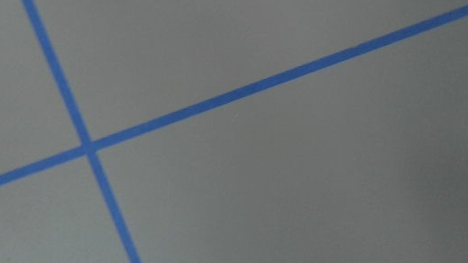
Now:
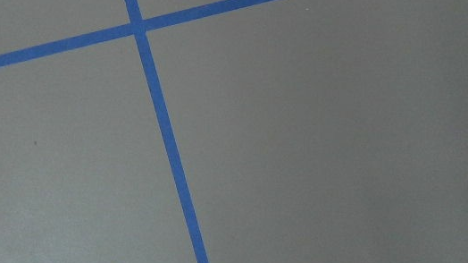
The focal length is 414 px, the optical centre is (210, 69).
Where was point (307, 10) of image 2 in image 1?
[238, 115]
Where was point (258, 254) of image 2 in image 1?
out of view
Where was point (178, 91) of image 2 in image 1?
[131, 201]
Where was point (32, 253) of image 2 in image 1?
out of view
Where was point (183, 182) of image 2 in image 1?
out of view
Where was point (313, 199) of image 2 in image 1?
out of view
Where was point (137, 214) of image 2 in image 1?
out of view
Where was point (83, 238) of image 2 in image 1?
out of view
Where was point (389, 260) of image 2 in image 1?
out of view
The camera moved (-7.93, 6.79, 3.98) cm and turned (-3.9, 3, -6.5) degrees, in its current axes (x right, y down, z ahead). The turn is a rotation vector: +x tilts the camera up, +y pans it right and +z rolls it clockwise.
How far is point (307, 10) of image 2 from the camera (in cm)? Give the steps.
Match in image 1: (238, 115)
Lens distortion: small
With the camera's turn undone = (238, 115) rotated by (3.9, -3, 6.5) degrees = (212, 88)
Disparity in x = 212 − 307 = -95 px
Pixels from centre = 212 − 210 = 2 px
Depth = (focal length × move right − pixels from centre × move ahead) ÷ disparity = (414 × (-7.93) − 2 × 3.98) ÷ (-95) = (-3283.02 − 7.96) ÷ (-95) = -3290.98 ÷ (-95) = 34.6 cm
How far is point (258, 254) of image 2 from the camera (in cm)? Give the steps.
Match in image 1: out of view, so can't triangulate
Depth by eye ≈ 38.4 cm
